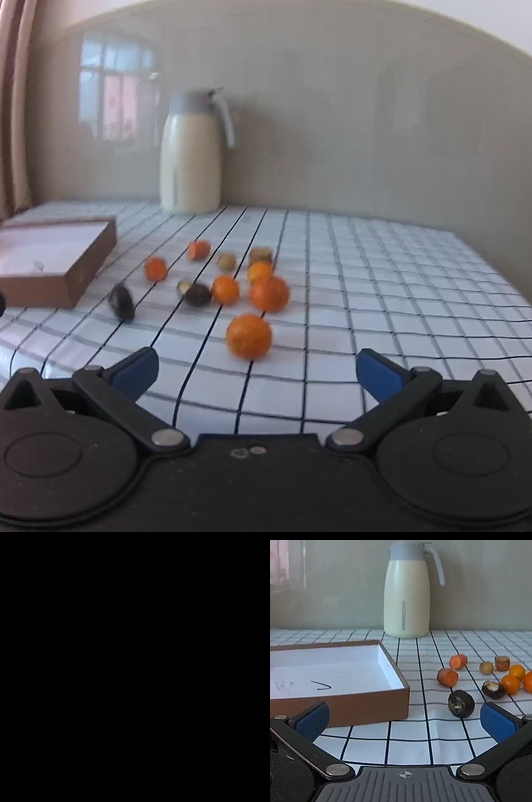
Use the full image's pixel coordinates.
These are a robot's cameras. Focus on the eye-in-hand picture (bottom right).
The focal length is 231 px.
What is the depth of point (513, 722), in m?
0.099
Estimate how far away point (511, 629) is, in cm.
74.4
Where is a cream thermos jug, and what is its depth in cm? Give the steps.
Location: (406, 595)
Endpoints: (412, 638), (416, 542)
Size in the image = √((416 − 412)² + (638 − 542)²) = 96 px
Physical size ≈ 26.4 cm
Distance = focal length × physical size ÷ size in the image = 231 × 26.4 ÷ 96 = 63.5 cm
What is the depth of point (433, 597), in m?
0.714
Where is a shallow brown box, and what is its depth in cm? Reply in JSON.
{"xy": [295, 706], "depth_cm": 23.8}
